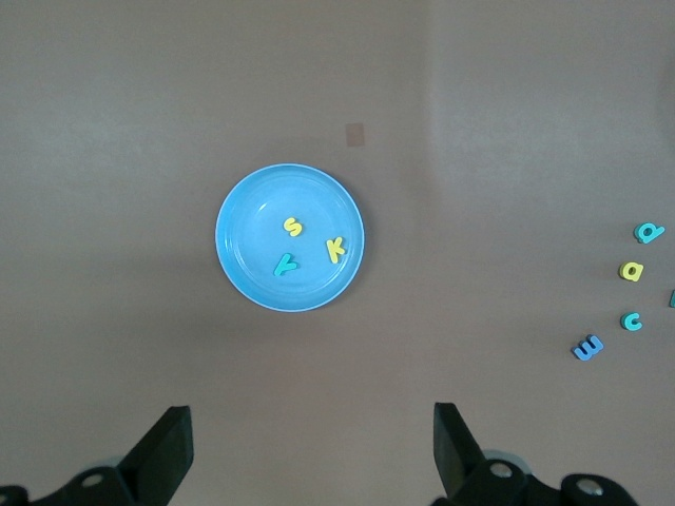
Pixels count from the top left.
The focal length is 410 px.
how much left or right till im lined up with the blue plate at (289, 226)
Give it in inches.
2.4in left
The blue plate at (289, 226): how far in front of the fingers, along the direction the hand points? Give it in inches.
15.6in
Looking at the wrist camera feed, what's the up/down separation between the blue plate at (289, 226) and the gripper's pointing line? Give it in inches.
2.8in up
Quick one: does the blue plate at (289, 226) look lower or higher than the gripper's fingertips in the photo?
higher
